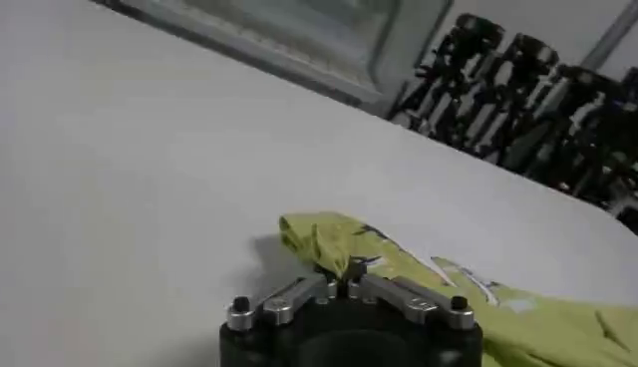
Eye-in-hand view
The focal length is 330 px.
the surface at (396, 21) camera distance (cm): 119.2
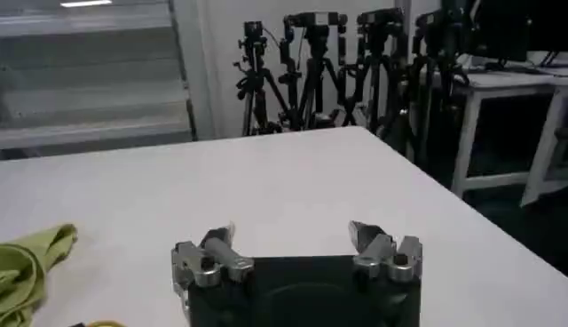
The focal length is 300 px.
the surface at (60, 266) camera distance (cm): 31.9
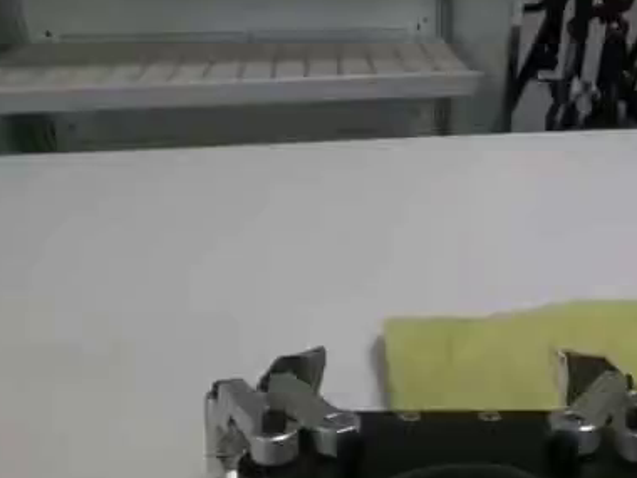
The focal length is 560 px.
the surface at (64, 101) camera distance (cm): 94.6
